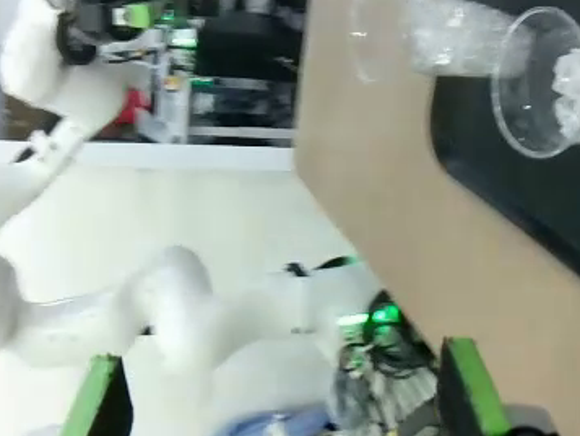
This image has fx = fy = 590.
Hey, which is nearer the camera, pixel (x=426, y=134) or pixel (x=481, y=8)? Pixel (x=481, y=8).
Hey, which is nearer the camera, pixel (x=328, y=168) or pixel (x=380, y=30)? Pixel (x=380, y=30).
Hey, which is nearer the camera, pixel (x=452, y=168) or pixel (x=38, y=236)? Pixel (x=452, y=168).
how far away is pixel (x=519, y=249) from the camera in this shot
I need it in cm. 56.8 cm.
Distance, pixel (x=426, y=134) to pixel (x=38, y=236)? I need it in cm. 106.9 cm.
